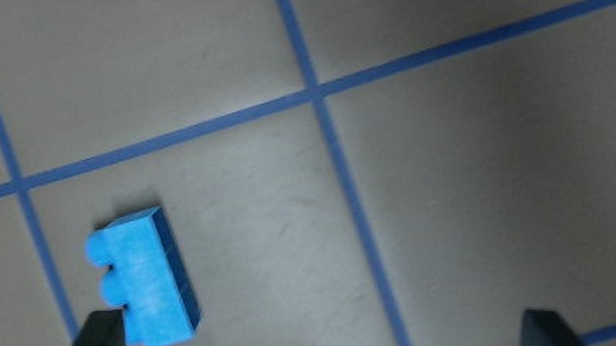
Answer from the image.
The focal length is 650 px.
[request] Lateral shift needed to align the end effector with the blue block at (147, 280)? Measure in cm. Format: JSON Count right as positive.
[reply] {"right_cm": -10.7}
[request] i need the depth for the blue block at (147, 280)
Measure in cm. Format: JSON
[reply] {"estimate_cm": 46.7}
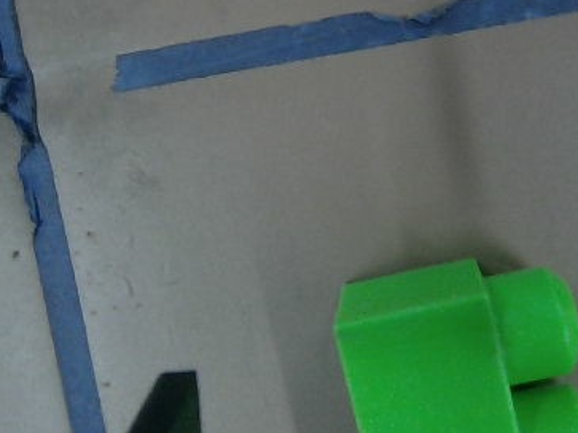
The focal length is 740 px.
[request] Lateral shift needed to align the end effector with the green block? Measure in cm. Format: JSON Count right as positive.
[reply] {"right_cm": 0.8}
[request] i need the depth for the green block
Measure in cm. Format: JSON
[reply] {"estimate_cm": 17.4}
